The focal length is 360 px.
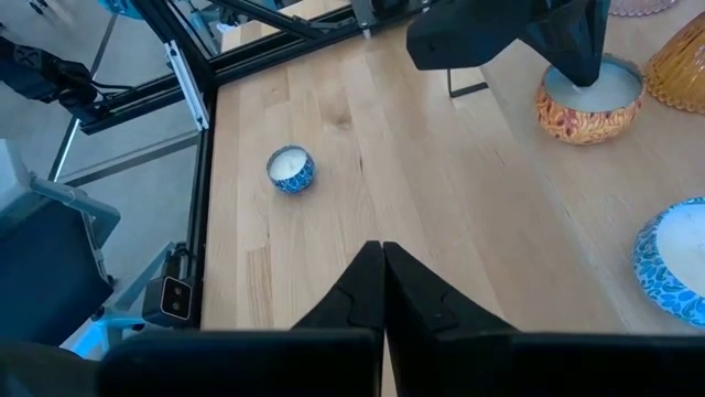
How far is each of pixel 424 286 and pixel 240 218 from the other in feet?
1.47

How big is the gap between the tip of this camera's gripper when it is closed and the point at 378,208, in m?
0.33

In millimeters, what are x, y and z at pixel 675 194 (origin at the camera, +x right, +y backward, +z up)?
(196, -214, 1)

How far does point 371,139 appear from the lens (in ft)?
1.64

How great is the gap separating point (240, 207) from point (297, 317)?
0.19 m

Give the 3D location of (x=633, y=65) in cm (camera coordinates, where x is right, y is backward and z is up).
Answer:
(18.5, -23.2, 8.6)

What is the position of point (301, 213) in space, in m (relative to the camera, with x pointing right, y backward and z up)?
(-0.064, -0.467, -0.021)

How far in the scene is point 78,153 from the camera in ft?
7.27

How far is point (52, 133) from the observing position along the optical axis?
2.44 meters

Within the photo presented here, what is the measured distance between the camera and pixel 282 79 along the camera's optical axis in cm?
63.0

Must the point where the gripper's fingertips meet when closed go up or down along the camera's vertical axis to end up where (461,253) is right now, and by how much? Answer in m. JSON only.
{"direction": "down", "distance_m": 0.041}

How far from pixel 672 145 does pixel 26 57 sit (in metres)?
0.84

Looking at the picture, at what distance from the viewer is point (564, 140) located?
0.25m

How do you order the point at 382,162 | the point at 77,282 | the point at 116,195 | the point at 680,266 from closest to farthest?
the point at 680,266 < the point at 382,162 < the point at 77,282 < the point at 116,195

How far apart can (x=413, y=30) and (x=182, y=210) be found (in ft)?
5.59

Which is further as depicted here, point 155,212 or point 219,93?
point 155,212

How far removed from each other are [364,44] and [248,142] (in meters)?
0.26

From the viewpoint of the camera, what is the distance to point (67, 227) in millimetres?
1023

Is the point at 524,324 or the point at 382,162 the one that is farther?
the point at 382,162

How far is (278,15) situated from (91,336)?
1294 mm

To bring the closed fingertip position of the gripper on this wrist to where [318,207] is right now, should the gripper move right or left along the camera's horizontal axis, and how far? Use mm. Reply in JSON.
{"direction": "left", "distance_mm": 52}

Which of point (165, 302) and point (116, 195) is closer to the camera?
point (165, 302)

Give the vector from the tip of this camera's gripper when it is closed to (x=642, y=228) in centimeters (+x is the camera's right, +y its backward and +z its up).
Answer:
(14.4, -7.9, 0.2)

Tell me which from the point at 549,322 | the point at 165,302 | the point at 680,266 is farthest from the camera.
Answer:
the point at 165,302

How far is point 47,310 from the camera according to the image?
2.947 feet

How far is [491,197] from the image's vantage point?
1.326 ft

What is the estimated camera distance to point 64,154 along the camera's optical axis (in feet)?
7.38
